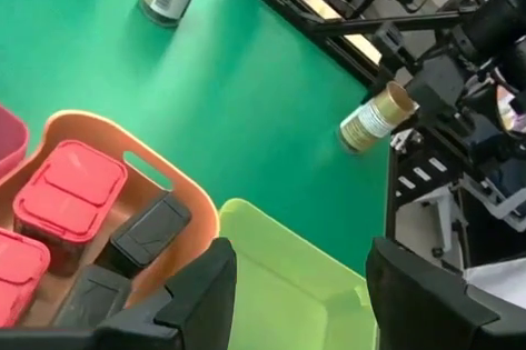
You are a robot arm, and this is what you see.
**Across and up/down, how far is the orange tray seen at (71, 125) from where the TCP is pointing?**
left 15 cm, up 1 cm

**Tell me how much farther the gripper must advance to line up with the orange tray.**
approx. 16 cm

